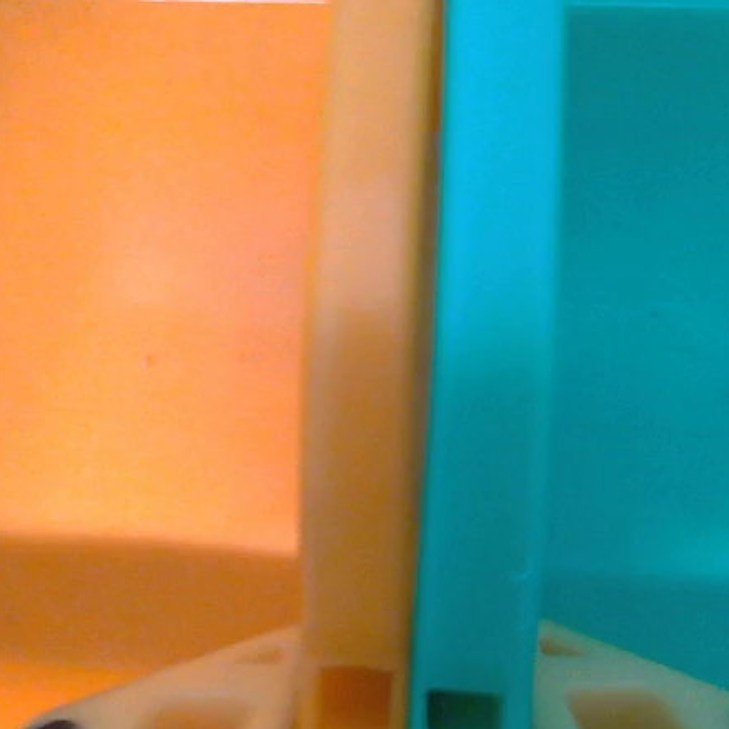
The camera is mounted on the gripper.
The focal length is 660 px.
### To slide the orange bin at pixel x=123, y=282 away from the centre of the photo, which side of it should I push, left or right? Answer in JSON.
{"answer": "right"}

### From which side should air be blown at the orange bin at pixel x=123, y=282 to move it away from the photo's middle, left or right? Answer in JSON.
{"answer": "right"}

